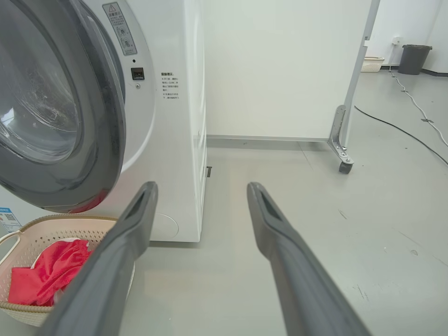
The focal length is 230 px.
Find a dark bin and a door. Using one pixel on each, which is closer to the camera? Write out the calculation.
Dark bin: at (413, 58), depth: about 238.5 cm
Door: at (99, 140), depth: about 31.9 cm
Compare the depths: 31.9 < 238.5
Closer: door
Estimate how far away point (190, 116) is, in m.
0.416
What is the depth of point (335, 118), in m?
0.947
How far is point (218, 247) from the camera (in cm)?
64.1
